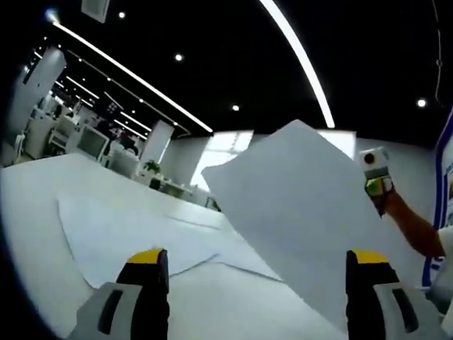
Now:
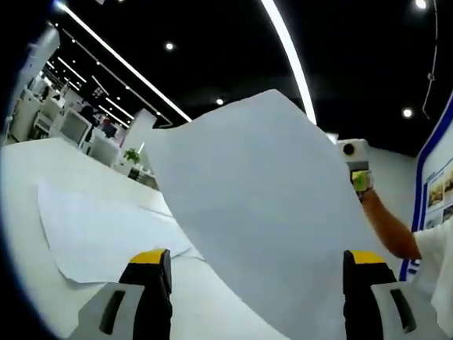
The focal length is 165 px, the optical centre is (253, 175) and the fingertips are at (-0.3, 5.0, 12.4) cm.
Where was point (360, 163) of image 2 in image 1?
[379, 170]
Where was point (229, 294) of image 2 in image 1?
[254, 293]
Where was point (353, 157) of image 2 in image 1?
[373, 165]
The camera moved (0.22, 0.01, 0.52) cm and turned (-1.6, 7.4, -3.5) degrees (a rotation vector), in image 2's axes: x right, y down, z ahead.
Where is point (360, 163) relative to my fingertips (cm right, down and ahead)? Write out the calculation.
Same point in image 1: (379, 170)
Lens distortion: too large to triangulate
Estimated depth ≈ 26.6 cm
Right of the camera ≈ 20.3 cm
Down from the camera ≈ -2.2 cm
Offset = (right, down, depth) - fingertips = (20.3, -2.2, 26.6) - (-0.3, 5.0, 12.4) = (20.6, -7.2, 14.2) cm
Between the fingers? no
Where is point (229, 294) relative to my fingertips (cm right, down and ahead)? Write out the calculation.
Same point in image 1: (254, 293)
Lens distortion: too large to triangulate
Estimated depth ≈ 17.7 cm
Right of the camera ≈ -3.3 cm
Down from the camera ≈ 16.0 cm
Offset = (right, down, depth) - fingertips = (-3.3, 16.0, 17.7) - (-0.3, 5.0, 12.4) = (-3.0, 11.0, 5.3) cm
Between the fingers? no
